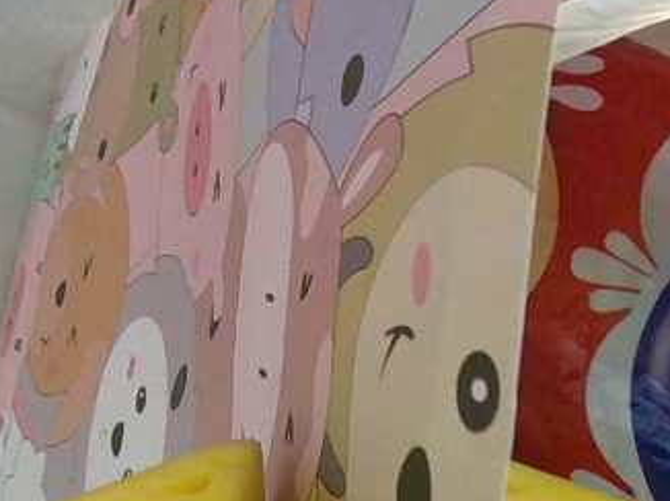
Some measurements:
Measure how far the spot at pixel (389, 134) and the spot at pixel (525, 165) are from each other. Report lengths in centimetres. 2.3
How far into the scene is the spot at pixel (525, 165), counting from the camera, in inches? 2.5
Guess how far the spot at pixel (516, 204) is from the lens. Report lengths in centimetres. 6.3
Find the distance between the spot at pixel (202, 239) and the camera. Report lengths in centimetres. 14.2
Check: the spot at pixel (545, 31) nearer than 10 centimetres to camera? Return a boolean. True
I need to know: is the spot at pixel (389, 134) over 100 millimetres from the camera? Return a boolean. False
